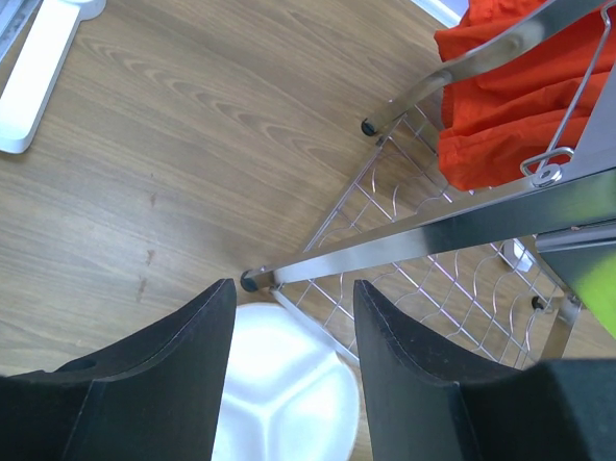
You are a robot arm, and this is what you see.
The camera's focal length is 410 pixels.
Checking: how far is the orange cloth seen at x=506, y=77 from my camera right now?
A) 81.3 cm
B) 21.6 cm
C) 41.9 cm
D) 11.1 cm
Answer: C
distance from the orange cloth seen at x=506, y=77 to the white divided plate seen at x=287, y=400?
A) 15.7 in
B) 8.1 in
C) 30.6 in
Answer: A
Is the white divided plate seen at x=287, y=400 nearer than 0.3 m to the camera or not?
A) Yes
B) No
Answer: B
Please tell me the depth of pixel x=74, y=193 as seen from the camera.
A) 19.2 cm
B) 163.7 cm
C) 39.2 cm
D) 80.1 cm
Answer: C
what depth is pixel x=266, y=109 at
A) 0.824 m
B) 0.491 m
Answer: B
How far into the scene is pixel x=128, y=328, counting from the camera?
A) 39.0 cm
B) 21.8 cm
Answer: A
